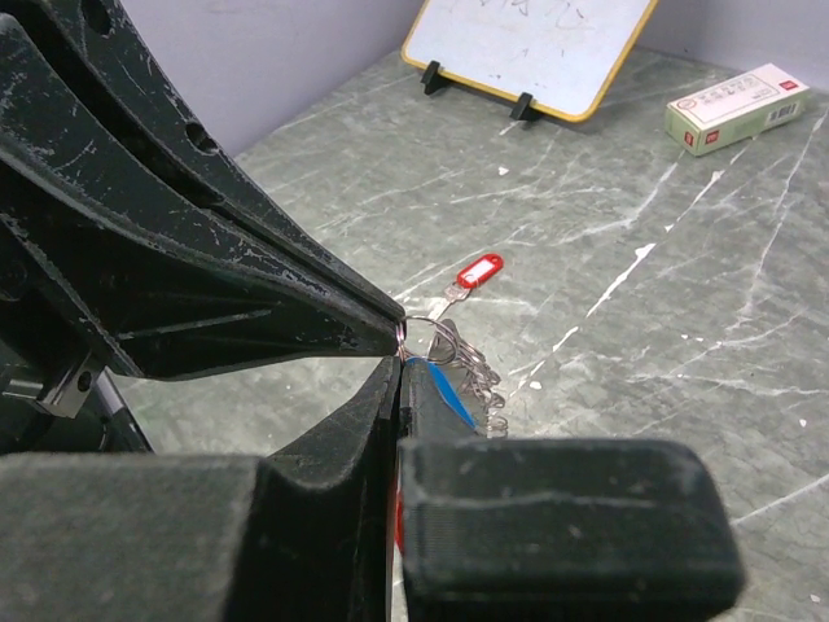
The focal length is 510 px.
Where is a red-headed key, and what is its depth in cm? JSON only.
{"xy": [485, 266], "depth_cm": 47.0}
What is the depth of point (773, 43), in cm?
55.1
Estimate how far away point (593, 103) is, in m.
0.528
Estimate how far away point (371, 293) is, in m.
0.155
